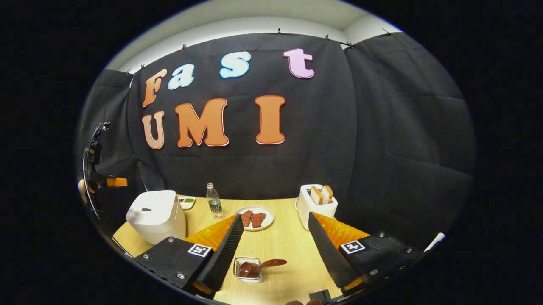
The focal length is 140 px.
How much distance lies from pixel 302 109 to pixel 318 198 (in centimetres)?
54.4

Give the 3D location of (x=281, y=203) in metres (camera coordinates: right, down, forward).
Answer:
(0.054, 0.316, 0.746)

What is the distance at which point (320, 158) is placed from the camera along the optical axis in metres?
0.790

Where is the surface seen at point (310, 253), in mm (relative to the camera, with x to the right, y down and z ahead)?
(138, 393, 345)

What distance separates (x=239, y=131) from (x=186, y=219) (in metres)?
0.638

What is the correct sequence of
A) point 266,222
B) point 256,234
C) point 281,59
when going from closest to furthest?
point 256,234, point 266,222, point 281,59

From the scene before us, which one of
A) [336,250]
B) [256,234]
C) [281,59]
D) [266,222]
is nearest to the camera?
[336,250]

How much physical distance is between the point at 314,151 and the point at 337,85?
0.514 metres

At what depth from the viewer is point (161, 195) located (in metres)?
0.468

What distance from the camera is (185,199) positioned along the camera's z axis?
74.7cm

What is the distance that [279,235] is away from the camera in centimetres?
46.7

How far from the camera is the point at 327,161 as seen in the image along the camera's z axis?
0.795 meters

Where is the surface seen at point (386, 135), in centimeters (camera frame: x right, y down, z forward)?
(61.5, -12.0, 52.2)

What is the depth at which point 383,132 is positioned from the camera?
54.0 centimetres

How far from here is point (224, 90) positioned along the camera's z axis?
668 mm

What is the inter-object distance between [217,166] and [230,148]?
0.528 feet

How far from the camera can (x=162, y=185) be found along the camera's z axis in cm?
85.4

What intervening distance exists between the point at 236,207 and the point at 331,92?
965 millimetres

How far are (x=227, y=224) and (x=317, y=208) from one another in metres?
0.414

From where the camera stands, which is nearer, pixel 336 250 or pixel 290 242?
pixel 336 250

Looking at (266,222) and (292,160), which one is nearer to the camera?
(266,222)

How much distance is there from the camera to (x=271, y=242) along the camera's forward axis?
0.428 meters

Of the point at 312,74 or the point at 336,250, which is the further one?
the point at 312,74
